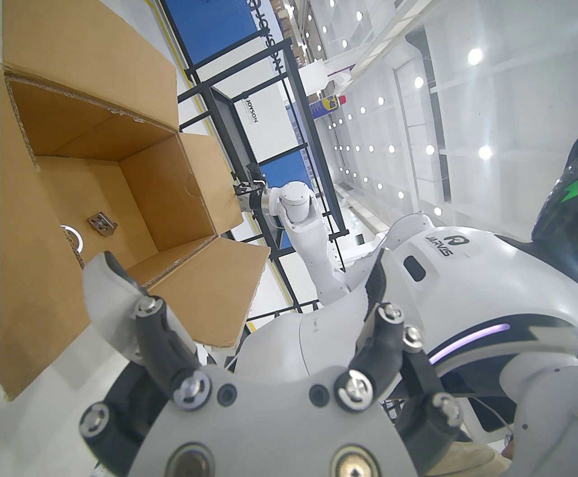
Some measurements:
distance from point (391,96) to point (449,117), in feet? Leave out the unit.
4.6
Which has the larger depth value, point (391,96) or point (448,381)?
point (391,96)
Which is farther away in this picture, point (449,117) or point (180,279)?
point (449,117)
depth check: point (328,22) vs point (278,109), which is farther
point (328,22)
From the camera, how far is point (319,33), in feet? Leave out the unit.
15.1
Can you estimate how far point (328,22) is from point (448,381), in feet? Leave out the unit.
21.7
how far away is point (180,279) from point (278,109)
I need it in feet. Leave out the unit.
10.4
